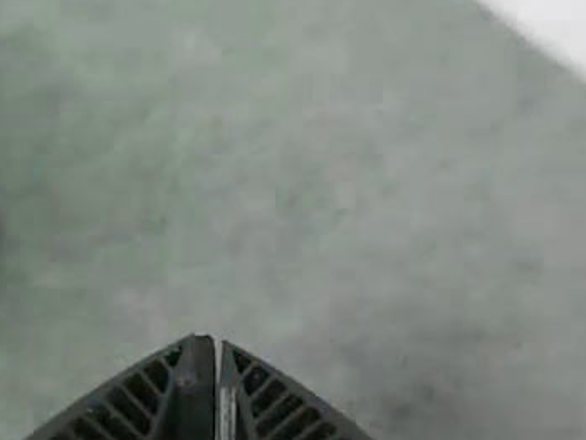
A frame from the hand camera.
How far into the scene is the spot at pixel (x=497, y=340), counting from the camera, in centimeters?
39.0

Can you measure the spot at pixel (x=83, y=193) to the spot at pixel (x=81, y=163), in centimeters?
1.5

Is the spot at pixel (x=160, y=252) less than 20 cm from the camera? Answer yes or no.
No

